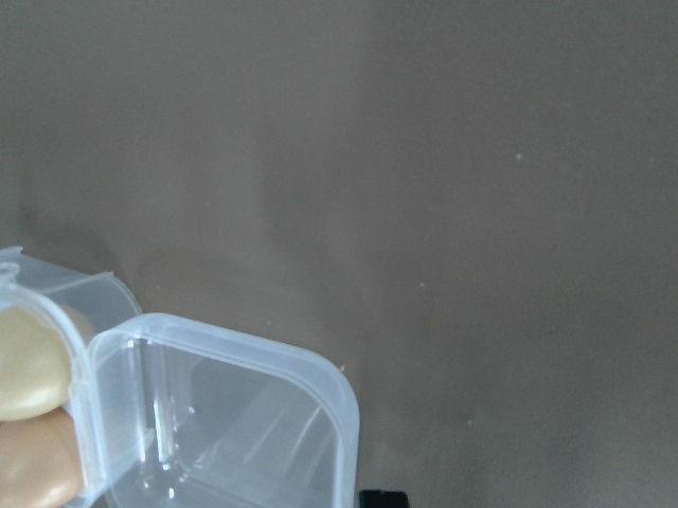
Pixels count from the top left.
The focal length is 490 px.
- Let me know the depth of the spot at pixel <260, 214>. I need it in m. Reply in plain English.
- 0.167 m or so.
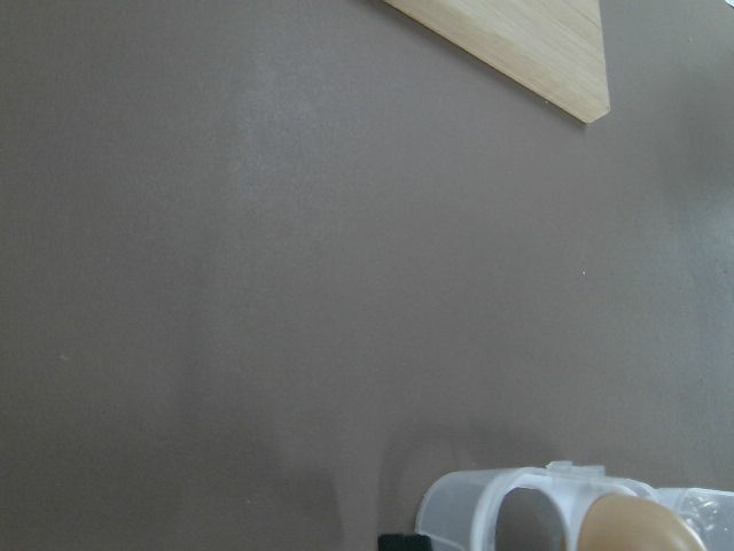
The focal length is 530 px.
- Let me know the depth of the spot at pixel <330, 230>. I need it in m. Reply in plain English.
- 0.205 m or so.
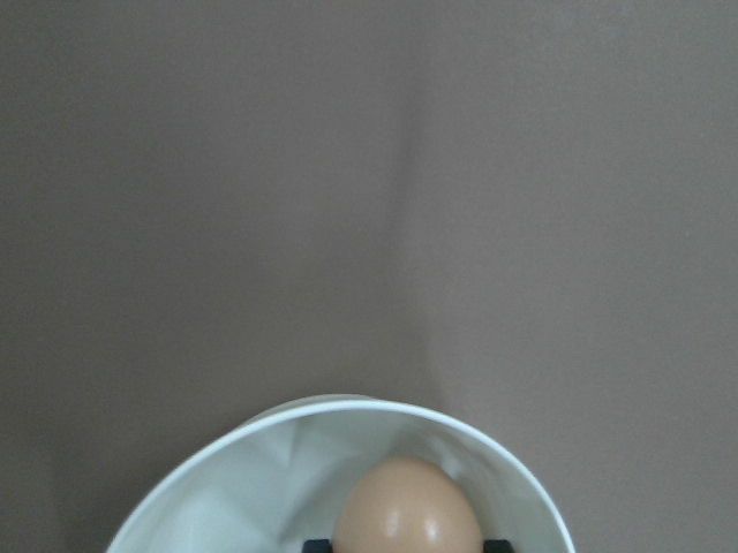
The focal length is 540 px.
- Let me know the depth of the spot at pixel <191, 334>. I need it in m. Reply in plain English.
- 0.161 m or so.
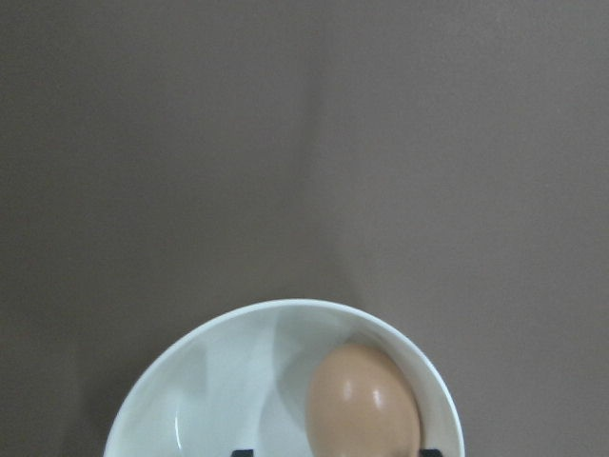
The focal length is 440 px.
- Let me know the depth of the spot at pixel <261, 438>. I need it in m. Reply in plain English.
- 0.188 m or so.
